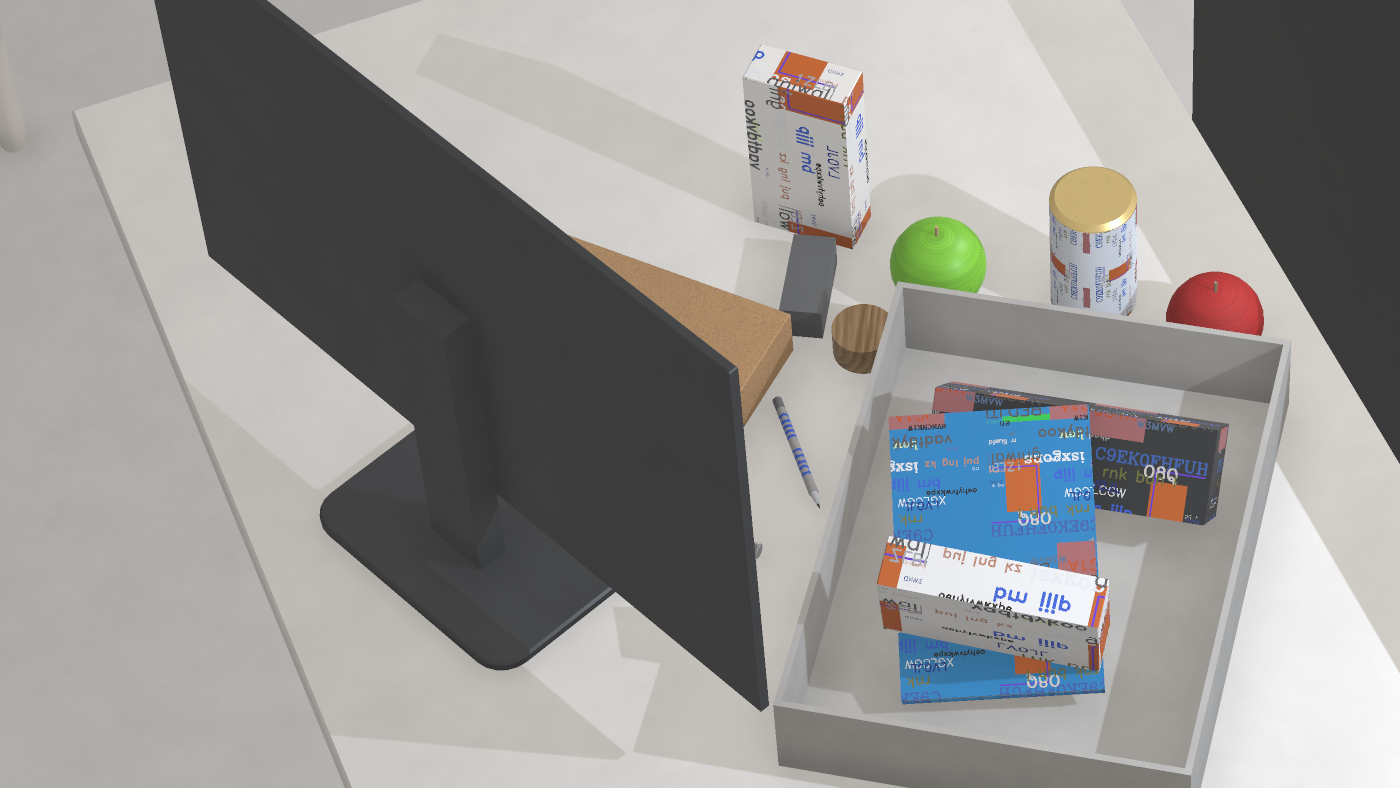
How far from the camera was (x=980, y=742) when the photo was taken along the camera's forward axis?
3.61 metres

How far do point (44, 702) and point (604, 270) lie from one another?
4.477ft

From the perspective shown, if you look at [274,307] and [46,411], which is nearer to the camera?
[274,307]

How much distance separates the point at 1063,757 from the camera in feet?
11.81

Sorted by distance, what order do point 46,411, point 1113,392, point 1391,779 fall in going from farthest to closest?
point 46,411, point 1113,392, point 1391,779

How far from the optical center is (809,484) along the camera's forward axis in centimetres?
384.8

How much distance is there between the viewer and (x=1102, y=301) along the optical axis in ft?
12.80

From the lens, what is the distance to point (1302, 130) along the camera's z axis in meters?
4.39

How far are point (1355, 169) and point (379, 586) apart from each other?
0.97m

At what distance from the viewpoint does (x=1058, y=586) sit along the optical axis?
361.4cm

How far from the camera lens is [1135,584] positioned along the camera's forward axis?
3776 millimetres

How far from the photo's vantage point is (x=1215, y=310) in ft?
12.64

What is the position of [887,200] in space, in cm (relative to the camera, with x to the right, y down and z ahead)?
(14.7, -15.2, 403.0)

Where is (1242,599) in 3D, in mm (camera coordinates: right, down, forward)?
(396, 150, 3753)

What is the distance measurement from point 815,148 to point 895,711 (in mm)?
468

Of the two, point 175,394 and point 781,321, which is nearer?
point 781,321

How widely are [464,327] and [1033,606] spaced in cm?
44.6

